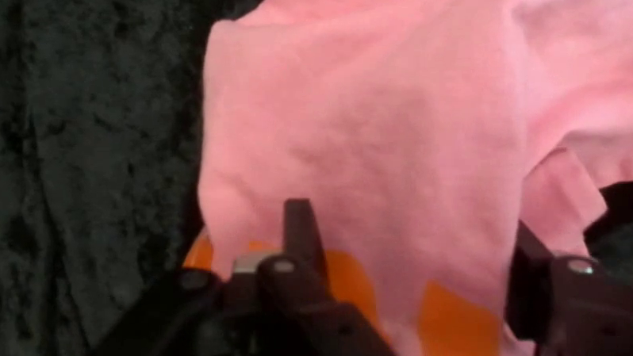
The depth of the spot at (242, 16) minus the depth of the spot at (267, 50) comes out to 4.3 cm.
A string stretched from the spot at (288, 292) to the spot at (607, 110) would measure 11.3 cm.
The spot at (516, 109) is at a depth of 13.4 cm.
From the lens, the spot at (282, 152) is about 15.3 cm away.
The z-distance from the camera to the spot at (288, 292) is 11.4 cm.
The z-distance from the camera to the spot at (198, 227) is 21.8 cm.
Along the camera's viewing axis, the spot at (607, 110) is 17.0 cm out.
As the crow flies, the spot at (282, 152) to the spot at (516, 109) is 5.8 cm.
